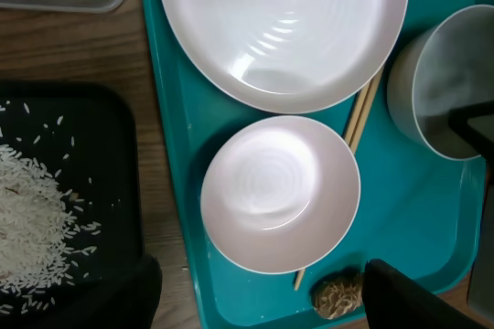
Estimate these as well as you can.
Side of the gripper the wide white plate near 285,46 is on (as seen in the image): right
As viewed by the camera, the small pinkish-white bowl near 279,192 sits, relative to the gripper fingers, on the right.
The answer for where the small pinkish-white bowl near 279,192 is vertically in the image relative to the wide white plate near 285,46 is down.
